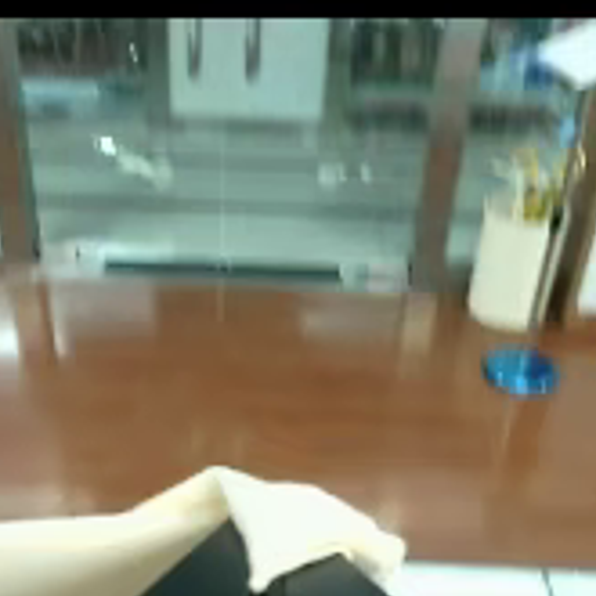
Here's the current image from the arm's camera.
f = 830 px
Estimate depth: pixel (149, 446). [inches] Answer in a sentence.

The depth of pixel (149, 446) is 42.4 in.

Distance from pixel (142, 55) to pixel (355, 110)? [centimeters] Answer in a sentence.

The distance of pixel (355, 110) from pixel (142, 55) is about 35.2 cm.

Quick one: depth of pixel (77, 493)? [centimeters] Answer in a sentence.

In this image, the depth of pixel (77, 493) is roughly 98.6 cm.

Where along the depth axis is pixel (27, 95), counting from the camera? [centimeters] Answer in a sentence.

Measured from the camera, pixel (27, 95) is 138.4 cm away.

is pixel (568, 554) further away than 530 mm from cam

Yes.

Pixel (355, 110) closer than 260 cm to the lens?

Yes.

